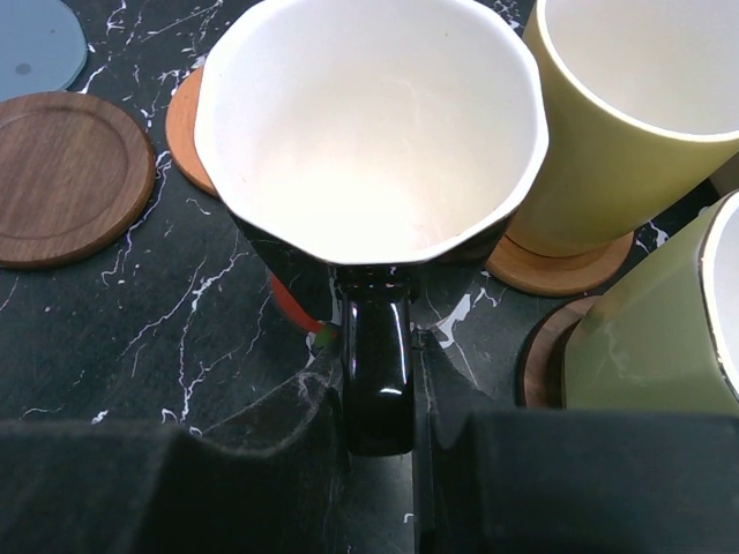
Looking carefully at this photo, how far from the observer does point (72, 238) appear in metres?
0.220

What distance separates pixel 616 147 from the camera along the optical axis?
137mm

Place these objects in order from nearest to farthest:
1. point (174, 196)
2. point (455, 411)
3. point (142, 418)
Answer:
point (455, 411)
point (142, 418)
point (174, 196)

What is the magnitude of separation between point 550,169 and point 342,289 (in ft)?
0.298

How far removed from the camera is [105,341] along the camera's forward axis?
0.212 metres

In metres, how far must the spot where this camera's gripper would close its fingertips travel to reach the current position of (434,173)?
0.053

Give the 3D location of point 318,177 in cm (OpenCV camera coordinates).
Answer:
(-1.5, -3.0, 15.3)

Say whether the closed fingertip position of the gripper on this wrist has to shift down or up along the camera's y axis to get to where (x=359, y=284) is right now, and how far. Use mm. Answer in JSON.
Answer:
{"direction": "up", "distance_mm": 17}

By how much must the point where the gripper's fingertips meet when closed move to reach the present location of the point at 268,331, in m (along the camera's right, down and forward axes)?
(-0.047, 0.004, 0.066)

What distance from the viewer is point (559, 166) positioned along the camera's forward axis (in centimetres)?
15.9

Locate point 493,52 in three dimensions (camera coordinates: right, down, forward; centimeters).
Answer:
(3.2, -5.8, 12.8)

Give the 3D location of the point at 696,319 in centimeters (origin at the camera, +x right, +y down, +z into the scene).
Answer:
(7.0, 0.9, 10.1)

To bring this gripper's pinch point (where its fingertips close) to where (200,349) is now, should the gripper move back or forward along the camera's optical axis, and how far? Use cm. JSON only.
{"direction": "forward", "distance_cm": 6.2}

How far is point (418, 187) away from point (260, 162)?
0.161 ft

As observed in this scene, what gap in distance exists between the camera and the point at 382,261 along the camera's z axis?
0.337 ft

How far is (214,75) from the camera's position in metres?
0.117

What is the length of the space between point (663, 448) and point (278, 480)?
4.3 cm

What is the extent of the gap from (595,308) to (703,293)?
73 millimetres

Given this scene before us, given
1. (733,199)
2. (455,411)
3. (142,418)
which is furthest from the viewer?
(142,418)

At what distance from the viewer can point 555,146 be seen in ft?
0.501

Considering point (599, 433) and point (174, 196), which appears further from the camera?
point (174, 196)

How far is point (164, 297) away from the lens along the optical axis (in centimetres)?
22.0

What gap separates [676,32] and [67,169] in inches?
9.93

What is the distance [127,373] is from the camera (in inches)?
8.16

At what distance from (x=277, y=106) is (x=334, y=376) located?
0.074 meters

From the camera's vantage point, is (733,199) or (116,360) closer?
(733,199)

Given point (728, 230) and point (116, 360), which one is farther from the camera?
point (116, 360)
